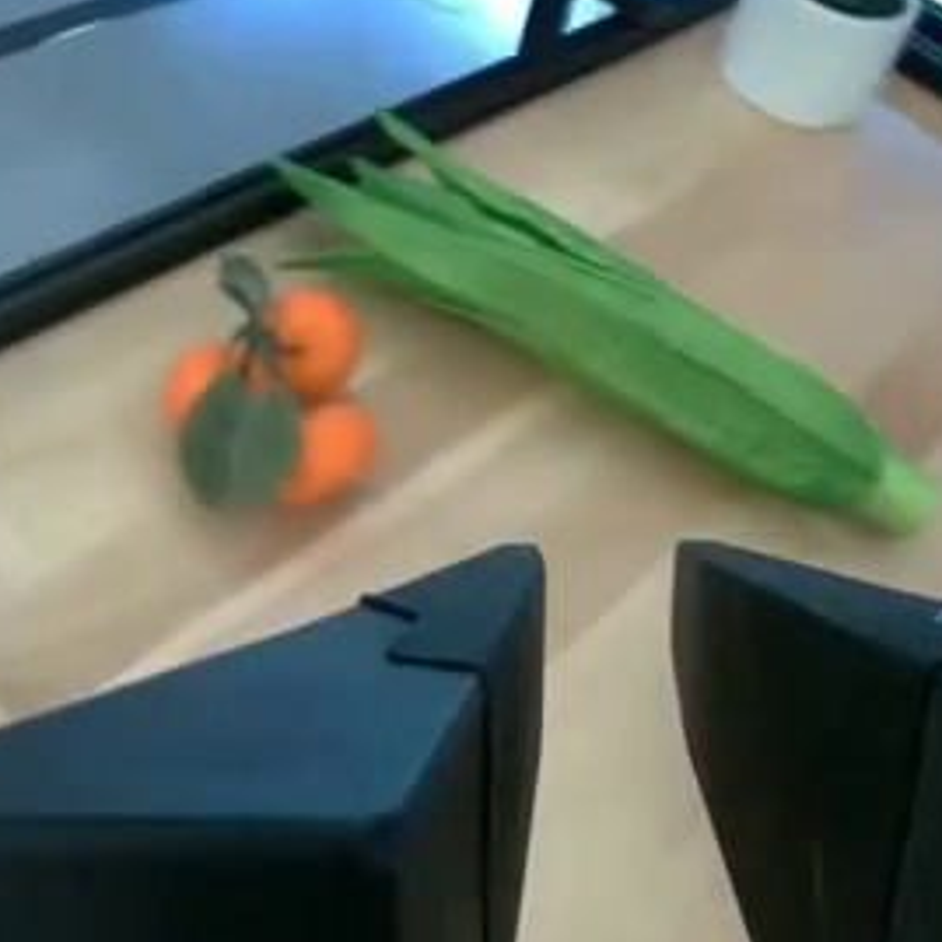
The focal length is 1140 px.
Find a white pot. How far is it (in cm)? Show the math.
Pixel: (810, 54)
Edge pixels: (741, 2), (885, 74)
Size in pixels = √((885 - 741)² + (74 - 2)²) = 161 px
True size ≈ 9.3 cm
Distance = focal length × true size / size in pixels = 1140 × 9.3 / 161 = 65.9 cm
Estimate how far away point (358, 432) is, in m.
0.425
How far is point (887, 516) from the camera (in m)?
0.467
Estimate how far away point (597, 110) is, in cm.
64.4
